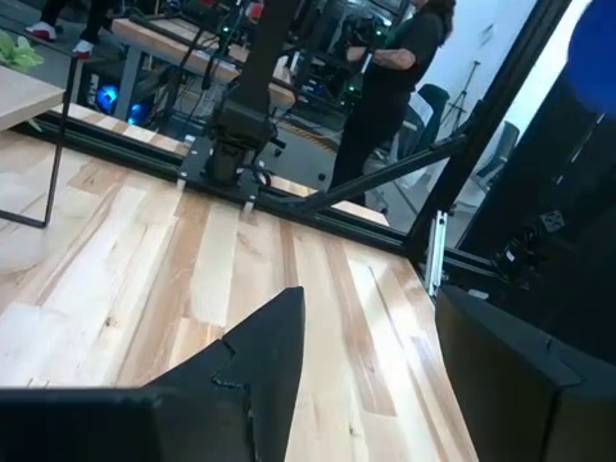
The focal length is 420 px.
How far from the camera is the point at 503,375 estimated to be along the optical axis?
0.232 ft

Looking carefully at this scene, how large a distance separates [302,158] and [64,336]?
10.618ft

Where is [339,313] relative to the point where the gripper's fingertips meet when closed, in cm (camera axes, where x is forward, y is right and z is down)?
(41.8, 2.3, 8.5)

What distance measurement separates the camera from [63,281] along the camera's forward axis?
0.399 metres

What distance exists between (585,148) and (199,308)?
2.649 meters

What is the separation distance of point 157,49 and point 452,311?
2.034 metres

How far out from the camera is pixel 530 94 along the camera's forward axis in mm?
3475

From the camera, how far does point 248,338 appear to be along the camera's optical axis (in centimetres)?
7.5

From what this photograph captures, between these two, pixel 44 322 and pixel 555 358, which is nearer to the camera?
pixel 555 358

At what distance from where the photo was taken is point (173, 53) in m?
1.848

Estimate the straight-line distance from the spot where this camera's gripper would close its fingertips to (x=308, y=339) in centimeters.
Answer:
36.8

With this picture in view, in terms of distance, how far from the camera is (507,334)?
0.243 feet

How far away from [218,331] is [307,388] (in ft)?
0.340

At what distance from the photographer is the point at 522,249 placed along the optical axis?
2.629ft

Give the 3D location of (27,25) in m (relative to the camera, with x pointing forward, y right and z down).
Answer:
(3.812, -2.452, -1.808)

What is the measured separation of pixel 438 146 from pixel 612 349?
202.0 cm

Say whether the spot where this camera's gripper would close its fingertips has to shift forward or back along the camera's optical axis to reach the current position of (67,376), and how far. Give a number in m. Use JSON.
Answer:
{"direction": "forward", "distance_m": 0.210}

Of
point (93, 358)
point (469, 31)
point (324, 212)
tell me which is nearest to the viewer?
point (93, 358)

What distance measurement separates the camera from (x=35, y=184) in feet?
1.685

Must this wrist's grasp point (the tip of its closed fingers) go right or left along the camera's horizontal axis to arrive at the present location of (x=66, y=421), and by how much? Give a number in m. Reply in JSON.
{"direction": "left", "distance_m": 0.038}

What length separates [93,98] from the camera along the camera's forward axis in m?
2.403

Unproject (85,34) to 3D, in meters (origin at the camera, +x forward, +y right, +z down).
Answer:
(3.622, -1.866, -1.659)

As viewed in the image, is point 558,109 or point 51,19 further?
point 51,19

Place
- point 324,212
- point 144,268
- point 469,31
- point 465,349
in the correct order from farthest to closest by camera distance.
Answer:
point 469,31
point 324,212
point 144,268
point 465,349

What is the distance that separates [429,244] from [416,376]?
296mm

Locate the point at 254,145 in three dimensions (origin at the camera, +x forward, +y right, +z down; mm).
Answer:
(655, -81, -132)

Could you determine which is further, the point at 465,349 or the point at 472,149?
the point at 472,149
